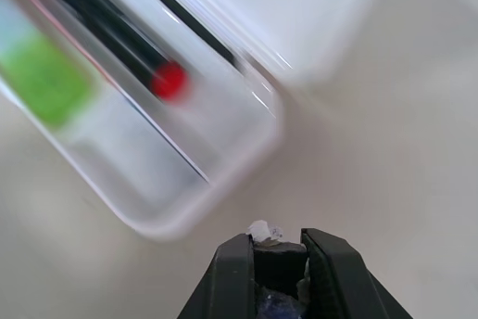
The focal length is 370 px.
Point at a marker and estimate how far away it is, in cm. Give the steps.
Position in the image: (162, 75)
Endpoints: (108, 47), (131, 22)
Size in pixels = sqrt((131 - 108)^2 + (47 - 22)^2) = 34 px
Physical size ≈ 1.7 cm
Distance from the camera = focal length * physical size / size in pixels = 370 * 1.7 / 34 = 18.5 cm
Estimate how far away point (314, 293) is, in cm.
8.3
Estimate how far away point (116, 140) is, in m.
0.185
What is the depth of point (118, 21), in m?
0.180
